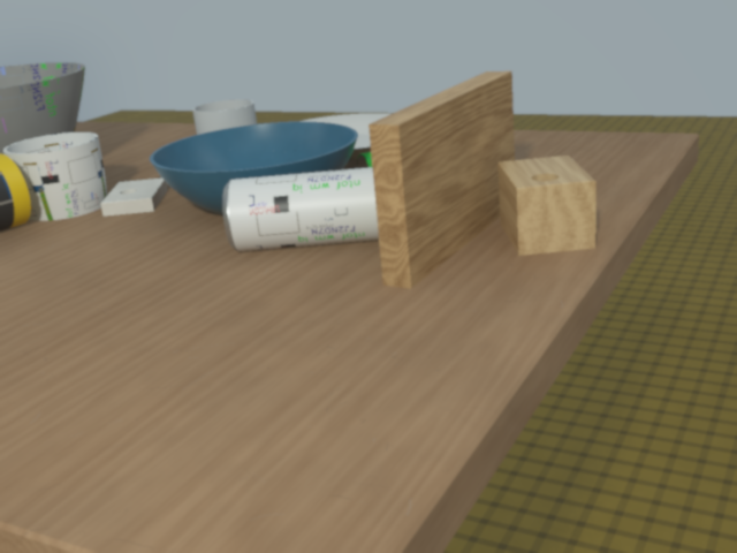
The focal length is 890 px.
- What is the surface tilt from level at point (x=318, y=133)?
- ~65°
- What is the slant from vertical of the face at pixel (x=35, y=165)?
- ~1°
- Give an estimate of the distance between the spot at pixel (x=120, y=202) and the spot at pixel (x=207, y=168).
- ~85 mm
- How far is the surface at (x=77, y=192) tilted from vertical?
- ~3°
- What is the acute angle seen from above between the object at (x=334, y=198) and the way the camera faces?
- ~88°
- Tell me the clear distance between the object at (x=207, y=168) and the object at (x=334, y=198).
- ~14 mm
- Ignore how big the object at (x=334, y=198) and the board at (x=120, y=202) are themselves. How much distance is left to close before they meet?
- ~137 mm
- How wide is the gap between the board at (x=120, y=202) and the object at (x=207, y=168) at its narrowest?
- ~27 mm
